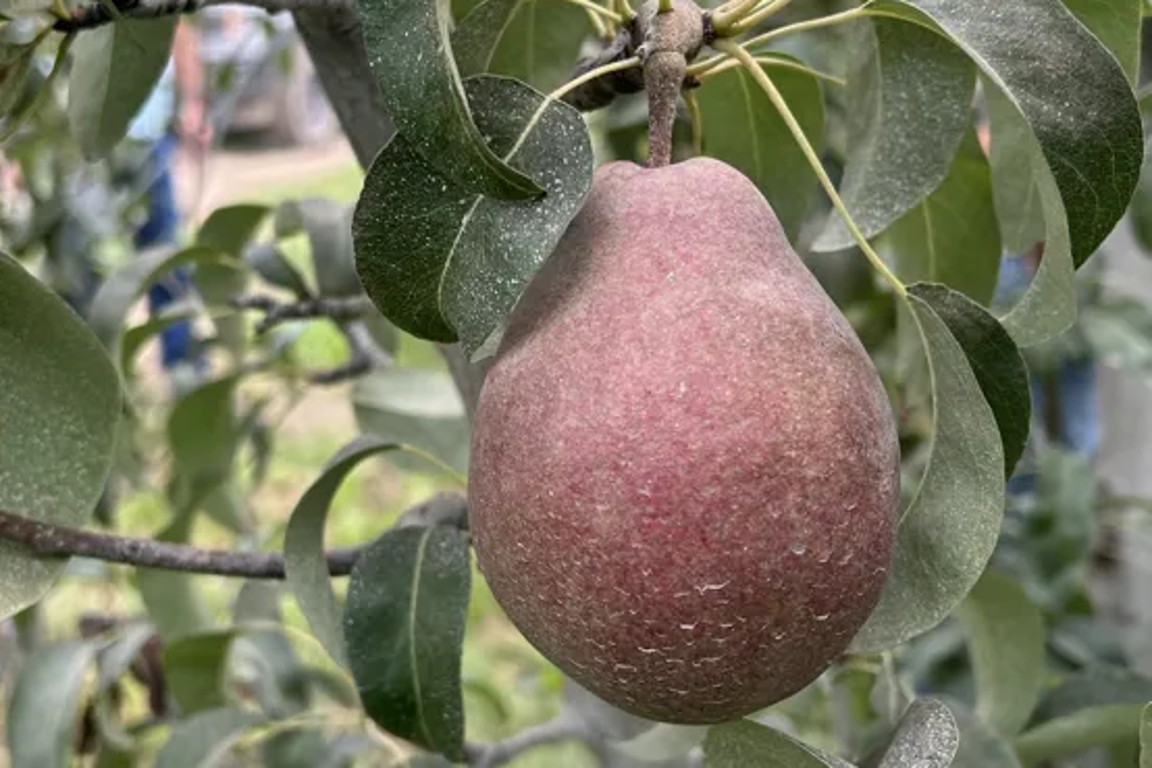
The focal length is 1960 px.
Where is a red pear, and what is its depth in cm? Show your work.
Pixel: (683, 454)
Opposite edges: (662, 171), (703, 721)
Span in the image = sqrt((703 - 662)^2 + (721 - 171)^2) = 552 px
Real span: about 8.9 cm
Distance from the camera = focal length * real span / span in the image = 1960 * 8.9 / 552 = 31.6 cm
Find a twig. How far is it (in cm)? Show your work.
Pixel: (302, 309)
Opposite edges: (233, 306), (375, 309)
Span in the image = sqrt((375 - 233)^2 + (309 - 306)^2) = 142 px
Real span: about 3.8 cm
Distance from the camera = focal length * real span / span in the image = 1960 * 3.8 / 142 = 52.5 cm
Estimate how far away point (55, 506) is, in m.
0.382
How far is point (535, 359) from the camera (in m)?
0.327
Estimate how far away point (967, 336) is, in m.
0.348
